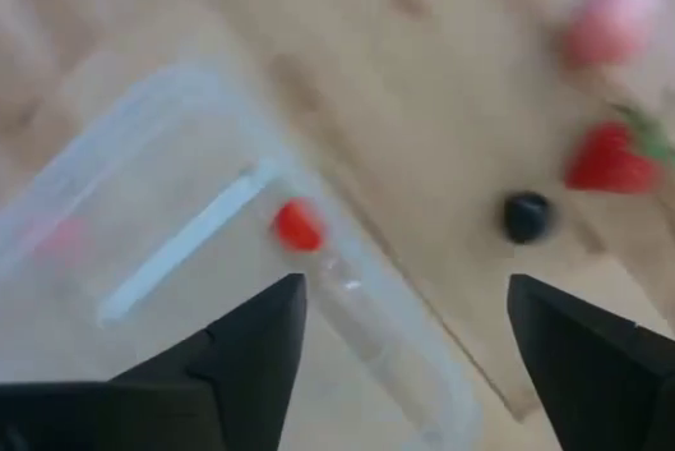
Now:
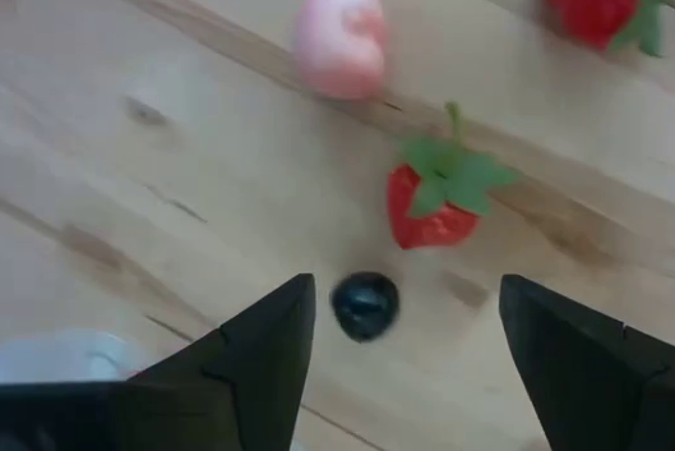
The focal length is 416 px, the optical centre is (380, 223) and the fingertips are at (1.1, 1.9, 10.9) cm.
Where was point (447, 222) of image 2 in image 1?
[641, 170]
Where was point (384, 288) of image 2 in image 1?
[548, 209]
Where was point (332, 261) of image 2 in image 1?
[503, 179]
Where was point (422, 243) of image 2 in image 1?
[598, 184]
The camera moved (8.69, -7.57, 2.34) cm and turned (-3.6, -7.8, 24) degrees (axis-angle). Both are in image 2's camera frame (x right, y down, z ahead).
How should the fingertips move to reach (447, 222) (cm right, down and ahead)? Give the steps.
In image 1: (641, 170)
Lens distortion: small
Without the rotation = (641, 170) rotated by (3.6, 7.8, -24) degrees = (675, 11)
Parallax in x = 675 - 447 = 228 px
Pixels from centre = 675 - 380 = 295 px
Depth = (focal length × move right - pixels from centre × move ahead) / parallax = (416 × 8.69 - 295 × 2.34) / 228 = (3615.04 - 690.3) / 228 = 2924.74 / 228 = 12.8 cm
Right of the camera = (x - centre x) × depth / focal length = (447 - 380) × 12.8 / 416 = 2.1 cm
Down from the camera = (y - centre y) × depth / focal length = (222 - 223) × 12.8 / 416 = 0.0 cm
From the fingertips = (right, down, depth) - fingertips = (2.1, 0.0, 12.8) - (1.1, 1.9, 10.9) = (1.0, -1.9, 1.9) cm
Between the fingers? no
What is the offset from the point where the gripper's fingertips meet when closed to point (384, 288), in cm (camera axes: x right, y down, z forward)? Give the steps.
In image 1: (548, 209)
Lens distortion: small
Without the rotation = (548, 209) rotated by (3.6, 7.8, -24) degrees = (590, 97)
Parallax in x = 590 - 384 = 206 px
Pixels from centre = 590 - 380 = 210 px
Depth = (focal length × move right - pixels from centre × move ahead) / parallax = (416 × 8.69 - 210 × 2.34) / 206 = (3615.04 - 491.4) / 206 = 3123.64 / 206 = 15.2 cm
Right of the camera = (x - centre x) × depth / focal length = (384 - 380) × 15.2 / 416 = 0.1 cm
Down from the camera = (y - centre y) × depth / focal length = (288 - 223) × 15.2 / 416 = 2.4 cm
From the fingertips = (right, down, depth) - fingertips = (0.1, 2.4, 15.2) - (1.1, 1.9, 10.9) = (-1.0, 0.5, 4.3) cm
Between the fingers? no
